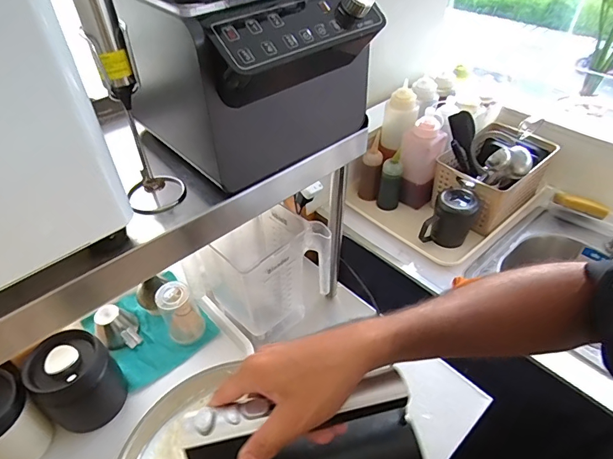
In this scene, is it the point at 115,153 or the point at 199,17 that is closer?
the point at 199,17

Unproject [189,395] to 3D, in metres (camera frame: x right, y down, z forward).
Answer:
(-0.150, 0.212, 0.534)

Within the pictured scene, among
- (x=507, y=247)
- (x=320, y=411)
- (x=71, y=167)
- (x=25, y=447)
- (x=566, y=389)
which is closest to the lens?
(x=320, y=411)

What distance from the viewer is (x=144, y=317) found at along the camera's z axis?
749mm

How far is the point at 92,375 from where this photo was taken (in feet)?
1.86

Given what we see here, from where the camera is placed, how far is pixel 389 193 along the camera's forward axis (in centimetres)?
100.4

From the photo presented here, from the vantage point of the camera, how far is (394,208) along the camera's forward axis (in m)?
1.01

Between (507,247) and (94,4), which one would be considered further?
(507,247)

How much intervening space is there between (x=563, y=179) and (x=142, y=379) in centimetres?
104.2

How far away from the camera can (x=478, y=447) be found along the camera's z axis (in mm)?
759

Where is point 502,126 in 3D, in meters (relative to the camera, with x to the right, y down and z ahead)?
(0.485, -0.255, 1.039)

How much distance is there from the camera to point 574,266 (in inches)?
14.77

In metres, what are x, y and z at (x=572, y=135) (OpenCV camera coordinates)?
(0.627, -0.222, 0.988)

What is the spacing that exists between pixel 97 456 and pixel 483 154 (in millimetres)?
1012

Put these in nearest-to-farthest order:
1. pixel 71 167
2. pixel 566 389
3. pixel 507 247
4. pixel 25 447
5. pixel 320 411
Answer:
pixel 320 411 < pixel 71 167 < pixel 25 447 < pixel 566 389 < pixel 507 247

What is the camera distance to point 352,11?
16.53 inches

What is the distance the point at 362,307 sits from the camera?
2.580 feet

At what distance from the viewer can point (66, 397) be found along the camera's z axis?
553mm

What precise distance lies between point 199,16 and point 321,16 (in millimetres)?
119

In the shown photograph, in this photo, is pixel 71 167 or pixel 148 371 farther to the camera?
pixel 148 371

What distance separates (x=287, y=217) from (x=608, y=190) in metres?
0.82

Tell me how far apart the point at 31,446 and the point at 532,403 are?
764 millimetres

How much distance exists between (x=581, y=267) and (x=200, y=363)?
560mm
